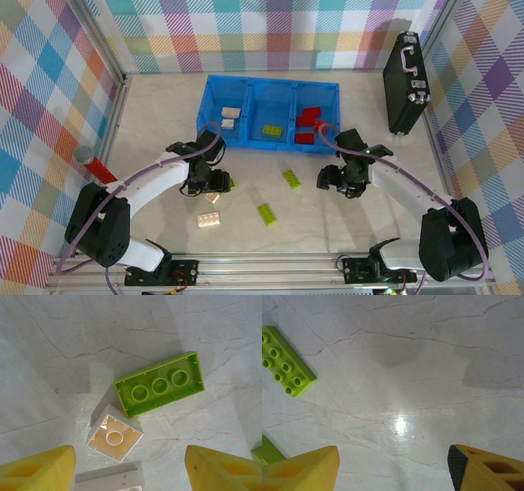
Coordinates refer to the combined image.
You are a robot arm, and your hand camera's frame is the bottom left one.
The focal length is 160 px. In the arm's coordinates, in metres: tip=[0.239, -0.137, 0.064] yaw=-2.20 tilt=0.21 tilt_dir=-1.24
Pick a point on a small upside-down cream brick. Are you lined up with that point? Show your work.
Small upside-down cream brick: at (115, 437)
Going straight down, the gripper lands at: (125, 431)
Offset right in the image ≈ -0.007 m
Offset up in the image ≈ -0.006 m
Image right, in the arm's axes = (cos(yaw), sin(yaw)) = (cos(-2.20), sin(-2.20)) = (-0.589, -0.808)
Image up, in the arm's axes = (-sin(yaw), cos(yaw)) = (0.808, -0.589)
Move = offset right · image right + offset up · image up = -0.007 · (-0.589, -0.808) + (-0.006) · (0.808, -0.589) = (-0.001, 0.009) m
Goal = tip + move = (0.239, -0.137) + (-0.001, 0.009) = (0.238, -0.128) m
Length of the move = √((-0.001)² + 0.009²) = 0.009 m
Lined up (within 0.02 m)? 0.009 < 0.02, so yes
